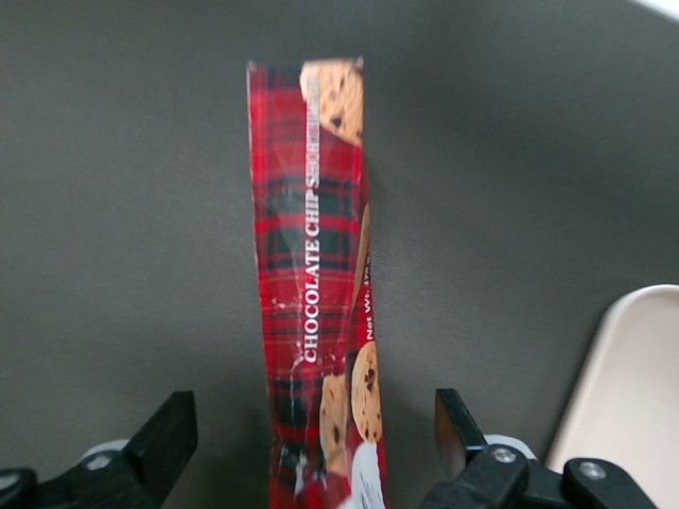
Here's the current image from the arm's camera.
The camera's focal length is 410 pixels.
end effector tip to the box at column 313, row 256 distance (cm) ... 6.0
